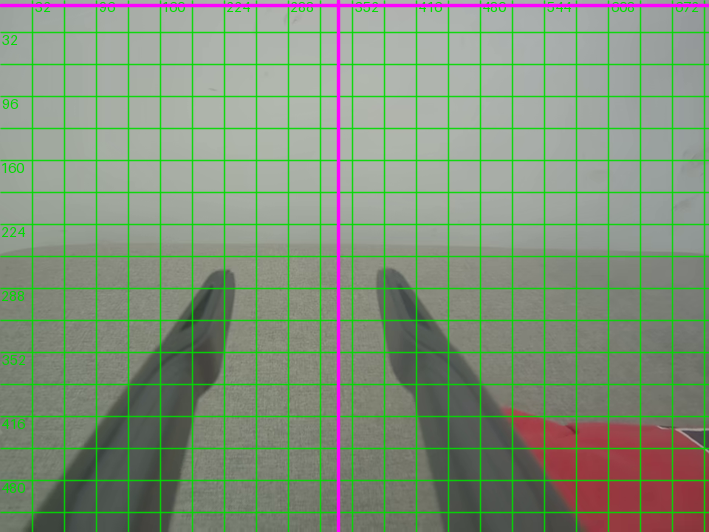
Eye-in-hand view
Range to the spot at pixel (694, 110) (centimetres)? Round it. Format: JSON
{"result_cm": 61}

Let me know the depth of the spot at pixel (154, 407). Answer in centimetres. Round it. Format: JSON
{"result_cm": 6}

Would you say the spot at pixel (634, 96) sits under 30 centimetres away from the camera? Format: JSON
{"result": false}

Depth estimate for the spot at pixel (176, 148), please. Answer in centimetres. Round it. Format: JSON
{"result_cm": 52}

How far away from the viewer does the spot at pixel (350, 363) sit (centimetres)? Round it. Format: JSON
{"result_cm": 29}

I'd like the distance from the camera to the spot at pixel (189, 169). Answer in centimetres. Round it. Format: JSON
{"result_cm": 54}

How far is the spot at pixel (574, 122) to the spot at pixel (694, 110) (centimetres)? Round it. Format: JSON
{"result_cm": 22}

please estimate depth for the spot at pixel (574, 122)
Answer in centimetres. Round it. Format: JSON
{"result_cm": 59}

